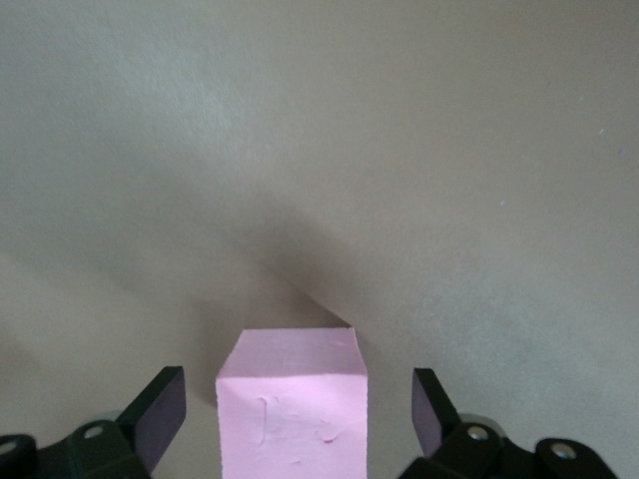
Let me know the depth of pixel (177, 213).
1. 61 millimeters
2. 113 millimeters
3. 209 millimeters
3
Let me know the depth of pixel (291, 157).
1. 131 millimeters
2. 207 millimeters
2
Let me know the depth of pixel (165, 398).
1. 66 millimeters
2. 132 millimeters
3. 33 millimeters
2
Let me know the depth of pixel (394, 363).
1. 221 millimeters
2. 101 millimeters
1
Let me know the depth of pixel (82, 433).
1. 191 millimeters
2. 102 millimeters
2
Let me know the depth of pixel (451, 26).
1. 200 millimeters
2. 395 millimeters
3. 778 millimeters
1
